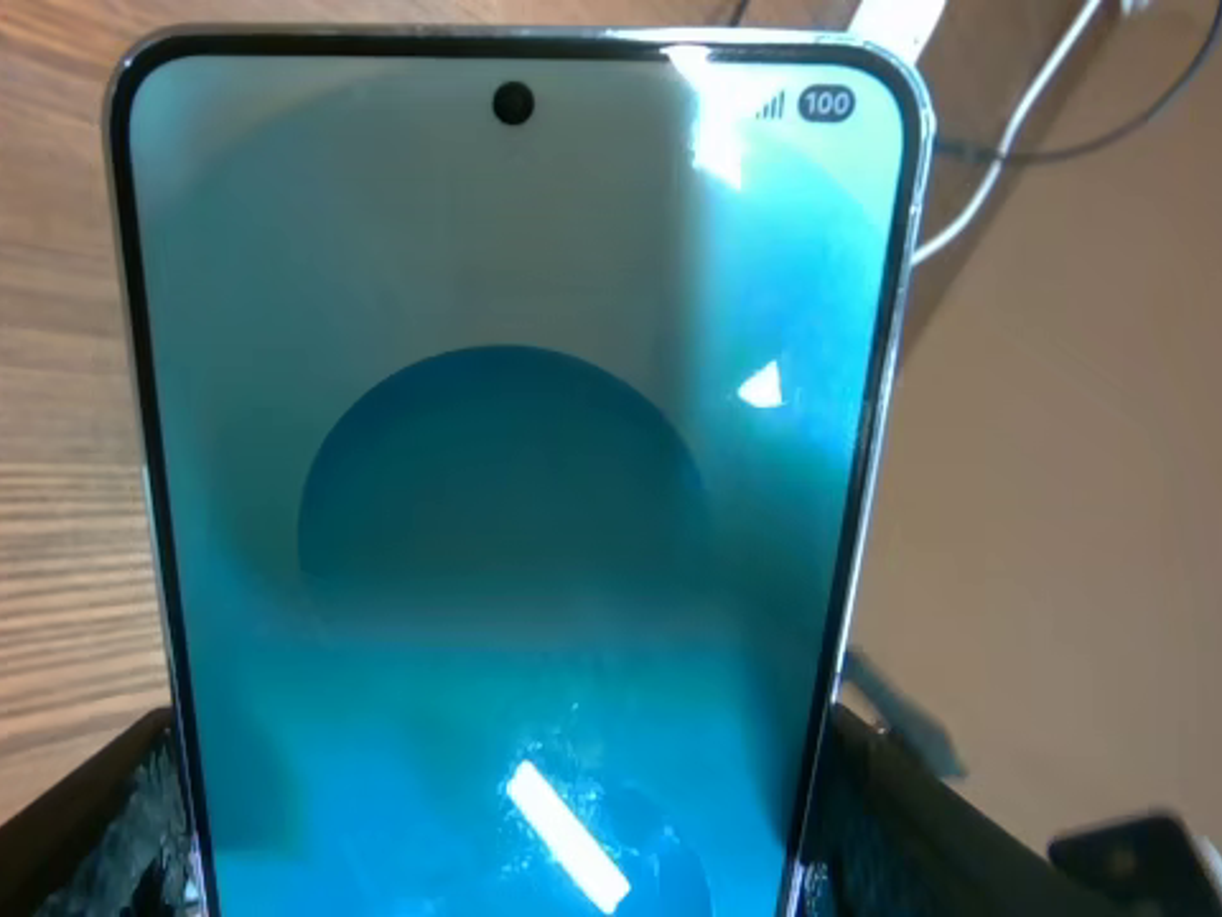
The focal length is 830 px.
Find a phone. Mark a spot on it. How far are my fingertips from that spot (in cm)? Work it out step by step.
Where the fingertips would meet: at (490, 752), depth: about 9.5 cm
Phone: at (515, 253), depth: about 7.5 cm
Forward = object depth - fingertip depth = 7.5 - 9.5 = -2.0 cm
Right of the fingertips: about 0.2 cm
Down from the fingertips: about -5.2 cm
Straight-line distance = sqrt(forward^2 + right^2 + down^2) = sqrt((-2.0)^2 + 0.2^2 + (-5.2)^2) = 5.6 cm
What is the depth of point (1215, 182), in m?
0.67
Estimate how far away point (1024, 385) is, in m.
0.76
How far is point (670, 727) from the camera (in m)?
0.09
